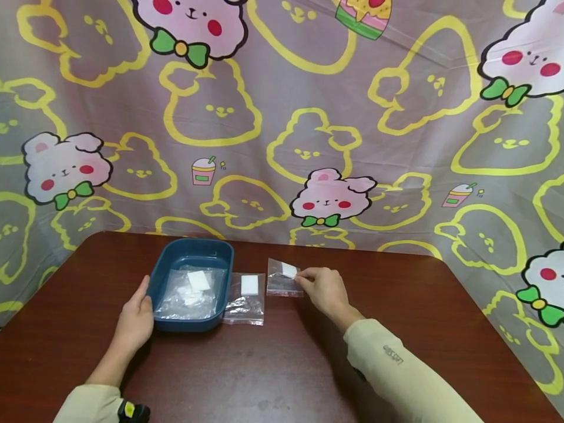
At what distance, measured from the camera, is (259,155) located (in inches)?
24.23

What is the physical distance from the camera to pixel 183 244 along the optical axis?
26.73 inches

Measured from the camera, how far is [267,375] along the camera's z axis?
484mm

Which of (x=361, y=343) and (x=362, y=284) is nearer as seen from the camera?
(x=361, y=343)

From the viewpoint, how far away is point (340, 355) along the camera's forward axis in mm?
530

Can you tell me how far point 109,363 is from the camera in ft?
1.271

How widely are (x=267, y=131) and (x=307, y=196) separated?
0.203m

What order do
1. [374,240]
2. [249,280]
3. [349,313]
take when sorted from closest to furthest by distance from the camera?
[349,313]
[249,280]
[374,240]

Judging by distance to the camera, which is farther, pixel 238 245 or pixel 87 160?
pixel 238 245

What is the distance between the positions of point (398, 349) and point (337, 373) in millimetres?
168

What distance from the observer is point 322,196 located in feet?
2.239

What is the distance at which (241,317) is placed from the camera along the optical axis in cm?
57.5

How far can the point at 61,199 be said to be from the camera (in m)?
0.615

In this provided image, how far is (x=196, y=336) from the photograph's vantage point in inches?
20.74

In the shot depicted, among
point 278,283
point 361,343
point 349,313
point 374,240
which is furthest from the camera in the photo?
point 374,240

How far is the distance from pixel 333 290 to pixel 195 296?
0.292 metres

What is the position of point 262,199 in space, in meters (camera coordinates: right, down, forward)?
(-0.051, -0.032, 0.699)

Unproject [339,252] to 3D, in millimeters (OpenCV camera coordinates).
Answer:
(167, 134, 815)

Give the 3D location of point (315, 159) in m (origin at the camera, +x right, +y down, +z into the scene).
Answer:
(0.075, -0.128, 0.619)

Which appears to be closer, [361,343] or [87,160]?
[361,343]

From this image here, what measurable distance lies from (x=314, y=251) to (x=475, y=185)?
0.437 meters

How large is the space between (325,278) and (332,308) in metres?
0.063

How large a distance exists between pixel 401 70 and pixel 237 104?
30.7cm
